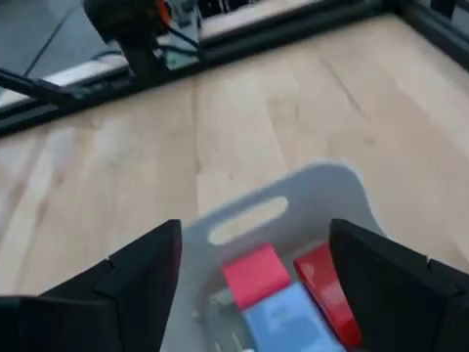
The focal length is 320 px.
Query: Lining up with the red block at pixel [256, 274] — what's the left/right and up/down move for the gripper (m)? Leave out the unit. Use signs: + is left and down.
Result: [-0.011, +0.077]
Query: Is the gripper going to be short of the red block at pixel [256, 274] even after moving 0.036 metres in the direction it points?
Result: yep
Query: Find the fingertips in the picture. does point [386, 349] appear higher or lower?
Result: lower
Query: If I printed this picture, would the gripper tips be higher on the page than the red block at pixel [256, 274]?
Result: yep
